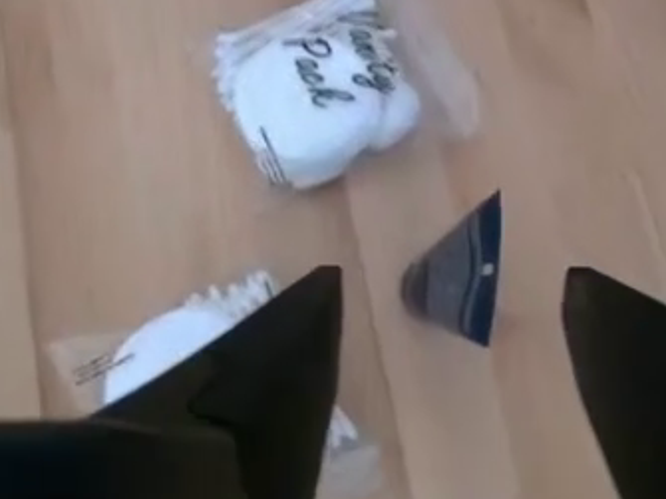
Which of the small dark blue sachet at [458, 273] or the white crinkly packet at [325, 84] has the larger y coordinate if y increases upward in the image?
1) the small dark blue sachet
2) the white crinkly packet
2
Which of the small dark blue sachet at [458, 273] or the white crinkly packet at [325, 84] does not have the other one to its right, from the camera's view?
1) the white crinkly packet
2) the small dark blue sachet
2
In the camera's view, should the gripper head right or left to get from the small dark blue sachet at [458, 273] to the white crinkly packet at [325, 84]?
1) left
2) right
1
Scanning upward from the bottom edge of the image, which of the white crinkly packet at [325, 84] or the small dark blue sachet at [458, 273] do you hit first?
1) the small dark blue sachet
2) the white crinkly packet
1
